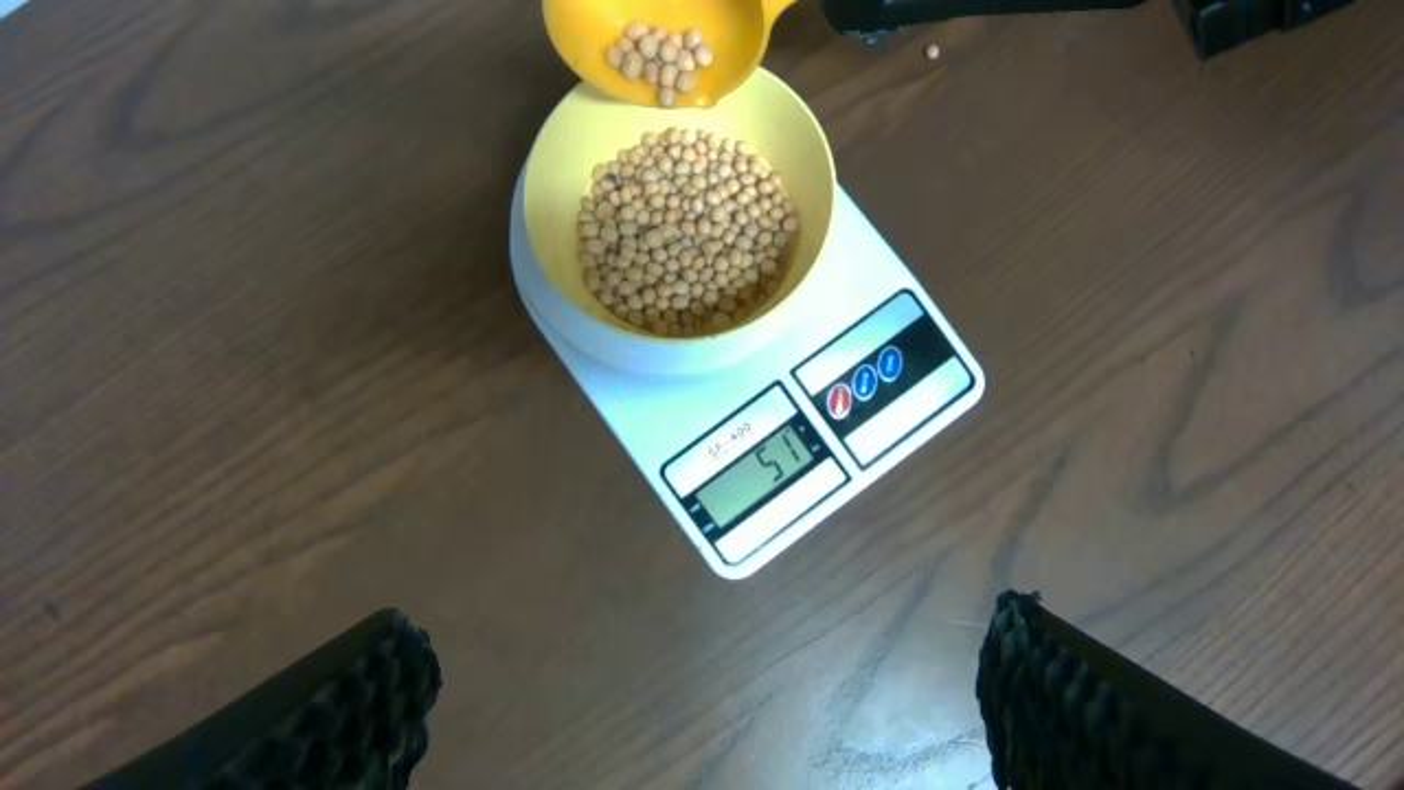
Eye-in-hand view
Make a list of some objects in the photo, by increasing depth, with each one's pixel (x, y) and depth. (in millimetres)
yellow bowl: [589, 126], 291 mm
white digital kitchen scale: [751, 455], 317 mm

